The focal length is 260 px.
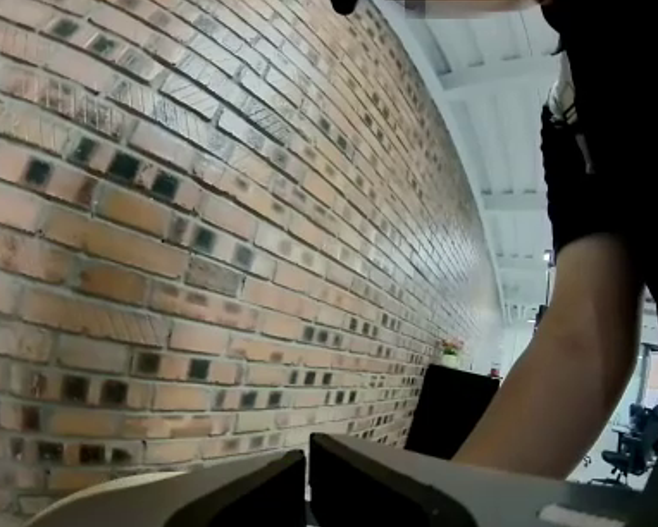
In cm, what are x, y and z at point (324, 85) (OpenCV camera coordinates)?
(-0.5, -52.2, 70.9)

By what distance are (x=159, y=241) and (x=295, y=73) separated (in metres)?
0.55

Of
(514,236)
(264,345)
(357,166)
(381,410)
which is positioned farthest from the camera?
(514,236)

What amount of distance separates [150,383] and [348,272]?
1.985ft

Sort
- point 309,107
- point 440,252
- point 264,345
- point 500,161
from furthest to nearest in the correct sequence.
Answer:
point 500,161 > point 440,252 > point 309,107 > point 264,345

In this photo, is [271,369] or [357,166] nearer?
[271,369]

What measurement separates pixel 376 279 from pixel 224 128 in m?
0.68

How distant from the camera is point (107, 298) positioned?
0.33 m

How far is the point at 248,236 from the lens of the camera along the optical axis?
0.53m

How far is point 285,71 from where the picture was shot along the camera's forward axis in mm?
599

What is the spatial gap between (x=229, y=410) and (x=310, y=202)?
53.9cm

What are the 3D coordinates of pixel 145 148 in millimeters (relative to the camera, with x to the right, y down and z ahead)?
(-301, -206, 373)

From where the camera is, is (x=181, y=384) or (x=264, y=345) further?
(x=264, y=345)

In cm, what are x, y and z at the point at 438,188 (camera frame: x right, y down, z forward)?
(61.3, -43.2, 143.4)

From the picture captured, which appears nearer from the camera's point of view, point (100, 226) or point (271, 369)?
point (100, 226)

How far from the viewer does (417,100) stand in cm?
123.9

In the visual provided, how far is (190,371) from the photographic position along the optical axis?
0.42m

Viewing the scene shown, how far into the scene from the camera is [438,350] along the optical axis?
1.63 metres

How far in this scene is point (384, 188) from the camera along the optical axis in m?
0.97

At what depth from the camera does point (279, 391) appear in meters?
0.59

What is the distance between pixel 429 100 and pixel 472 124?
910 mm

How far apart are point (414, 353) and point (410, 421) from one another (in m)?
0.49

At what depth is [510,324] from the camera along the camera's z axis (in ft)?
15.11
